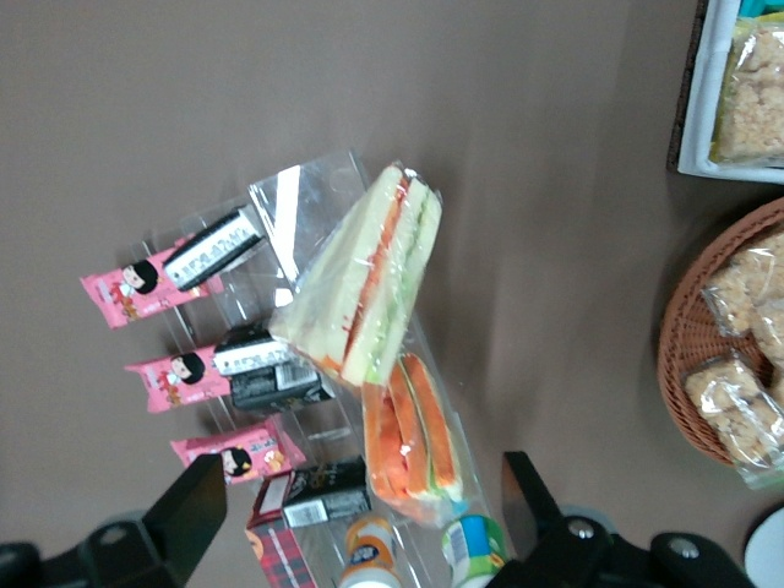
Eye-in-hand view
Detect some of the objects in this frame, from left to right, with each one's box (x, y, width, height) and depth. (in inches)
pink snack packet: [80, 247, 143, 83], 16.6 in
pink snack packet: [125, 347, 105, 66], 17.3 in
clear plastic organizer: [132, 152, 356, 435], 12.9 in
black small box: [164, 205, 99, 87], 13.3 in
pink snack packet: [170, 418, 136, 66], 18.1 in
black small box: [213, 321, 82, 55], 14.0 in
black small box: [230, 361, 104, 52], 14.3 in
red plaid packet: [247, 474, 70, 114], 17.1 in
wrapped white sandwich: [270, 164, 172, 224], 9.6 in
black small box: [283, 456, 88, 72], 15.2 in
orange bottle: [339, 516, 63, 72], 16.5 in
wrapped orange sandwich: [363, 353, 101, 173], 10.4 in
brown wicker basket: [658, 198, 126, 266], 19.1 in
white rectangular tray: [677, 0, 107, 184], 15.8 in

